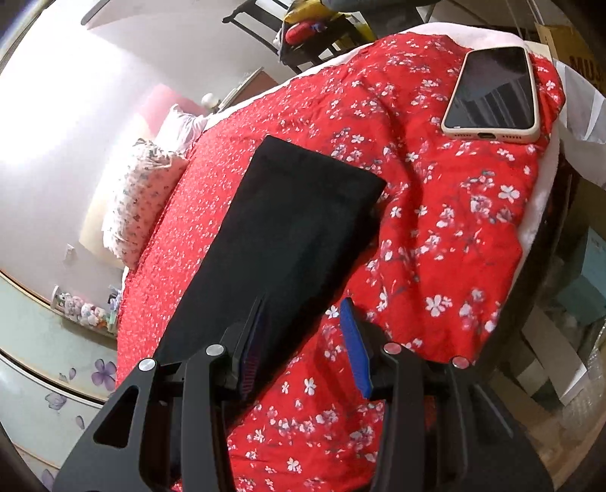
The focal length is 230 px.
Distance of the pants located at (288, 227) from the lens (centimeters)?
17.0 cm or so.
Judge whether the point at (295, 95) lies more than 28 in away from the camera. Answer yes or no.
no
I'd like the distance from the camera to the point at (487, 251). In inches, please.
It's 2.9 in away.
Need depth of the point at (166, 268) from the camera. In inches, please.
About 19.9 in.
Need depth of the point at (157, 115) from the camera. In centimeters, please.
I'd say 134.0 cm.
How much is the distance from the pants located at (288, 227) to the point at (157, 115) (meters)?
Around 1.893 m.
